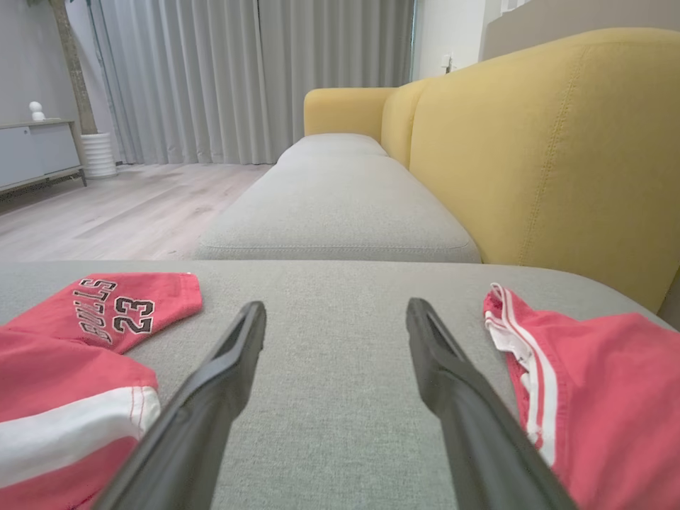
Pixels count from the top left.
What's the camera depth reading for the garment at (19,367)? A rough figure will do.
0.2 metres

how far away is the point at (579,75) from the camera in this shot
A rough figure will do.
0.5 metres

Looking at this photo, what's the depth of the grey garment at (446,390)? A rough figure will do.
No grey garment in view

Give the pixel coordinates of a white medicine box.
Not in view

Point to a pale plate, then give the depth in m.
Not found

